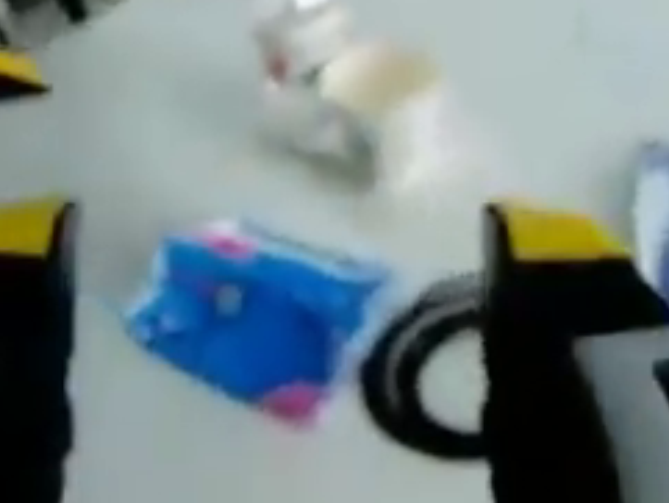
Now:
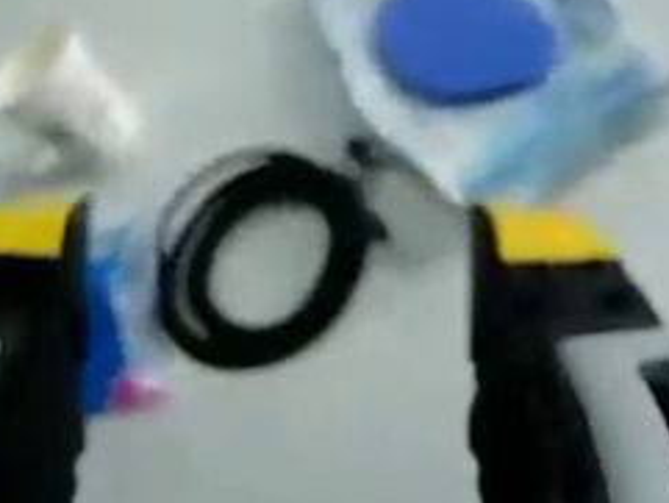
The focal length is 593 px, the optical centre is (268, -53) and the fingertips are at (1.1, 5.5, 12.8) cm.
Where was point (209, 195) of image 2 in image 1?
[468, 293]
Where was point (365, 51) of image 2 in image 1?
[655, 249]
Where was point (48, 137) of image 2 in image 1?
[350, 140]
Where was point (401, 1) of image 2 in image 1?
out of view
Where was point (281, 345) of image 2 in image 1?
[446, 447]
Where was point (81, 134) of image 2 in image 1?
[381, 157]
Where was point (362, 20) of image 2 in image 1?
[666, 222]
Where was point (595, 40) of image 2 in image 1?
out of view
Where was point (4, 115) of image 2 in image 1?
[325, 102]
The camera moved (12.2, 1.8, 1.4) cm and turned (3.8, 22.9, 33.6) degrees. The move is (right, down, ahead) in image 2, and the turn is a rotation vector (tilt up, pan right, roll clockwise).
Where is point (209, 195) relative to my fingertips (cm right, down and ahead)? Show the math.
Same point in image 1: (468, 293)
Lens distortion: too large to triangulate
Estimated depth ≈ 28.5 cm
Right of the camera ≈ -3.0 cm
Down from the camera ≈ 12.8 cm
From the fingertips = (right, down, depth) - fingertips = (-3.0, 12.8, 28.5) - (1.1, 5.5, 12.8) = (-4.1, 7.3, 15.7) cm
Between the fingers? no
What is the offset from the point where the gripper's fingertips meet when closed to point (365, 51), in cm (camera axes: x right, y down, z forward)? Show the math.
Same point in image 1: (655, 249)
Lens distortion: too large to triangulate
Estimated depth ≈ 30.5 cm
Right of the camera = (x - centre x) * depth / focal length = (365 - 268) * 30.5 / 593 = 5.0 cm
Down from the camera = (y - centre y) * depth / focal length = (51 - (-53)) * 30.5 / 593 = 5.3 cm
From the fingertips = (right, down, depth) - fingertips = (5.0, 5.3, 30.5) - (1.1, 5.5, 12.8) = (3.9, -0.2, 17.7) cm
Between the fingers? no
